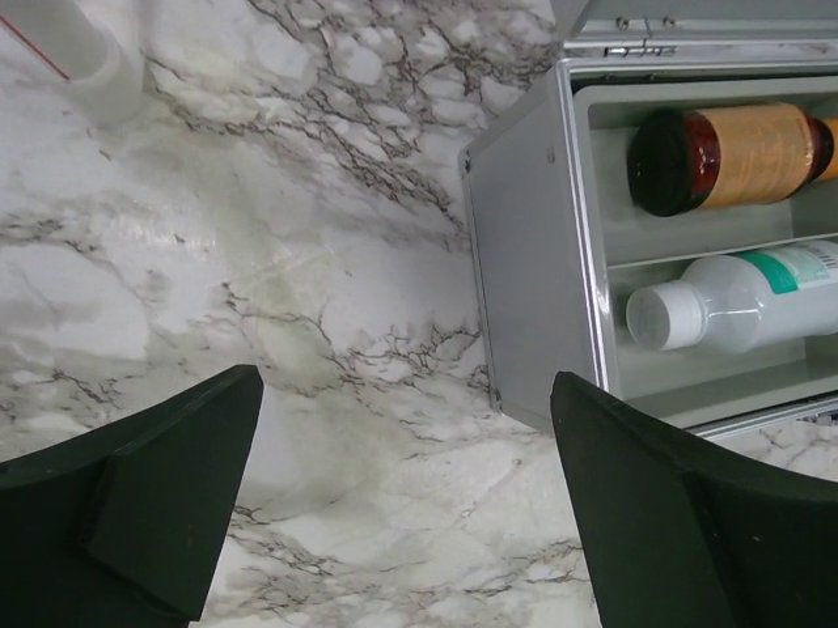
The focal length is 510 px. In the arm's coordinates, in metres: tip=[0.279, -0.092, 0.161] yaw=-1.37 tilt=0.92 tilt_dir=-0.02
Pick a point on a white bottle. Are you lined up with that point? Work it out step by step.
White bottle: pixel (743, 301)
Spot straight below the gripper: (339, 357)
Error right in the image ≈ 0.152 m
Error up in the image ≈ 0.026 m
Image right, in the arm's axes = (cos(yaw), sin(yaw)) = (cos(-1.37), sin(-1.37)) = (0.199, -0.980)
Image up, in the arm's axes = (-sin(yaw), cos(yaw)) = (0.980, 0.199)
Move = error right × image right + error up × image up = 0.152 × (0.199, -0.980) + 0.026 × (0.980, 0.199) = (0.056, -0.144) m
New position = tip + move = (0.279, -0.092) + (0.056, -0.144) = (0.335, -0.236) m
Length of the move = √(0.056² + (-0.144)²) = 0.155 m
Lined up (within 0.02 m)? 0.155 ≥ 0.02, so no
